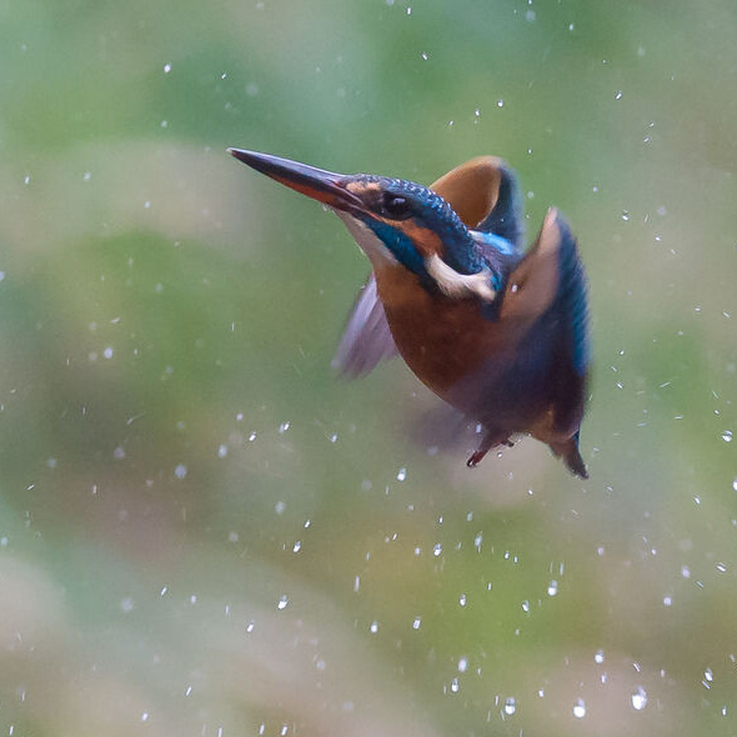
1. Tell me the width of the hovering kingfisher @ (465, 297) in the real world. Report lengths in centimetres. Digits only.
7.1
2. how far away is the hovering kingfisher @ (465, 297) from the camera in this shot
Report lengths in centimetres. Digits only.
51.4
